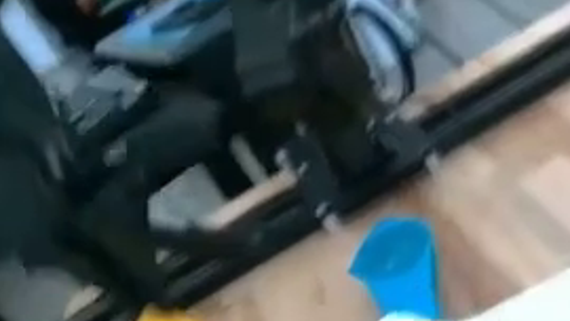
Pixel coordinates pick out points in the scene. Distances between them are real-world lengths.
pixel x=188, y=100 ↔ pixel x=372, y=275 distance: 0.59 m
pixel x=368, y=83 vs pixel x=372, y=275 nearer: Pixel x=372, y=275
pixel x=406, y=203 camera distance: 0.59 m
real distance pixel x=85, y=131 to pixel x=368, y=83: 0.55 m
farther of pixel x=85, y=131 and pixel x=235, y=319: Pixel x=85, y=131
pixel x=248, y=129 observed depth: 0.99 m
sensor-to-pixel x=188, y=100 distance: 1.01 m
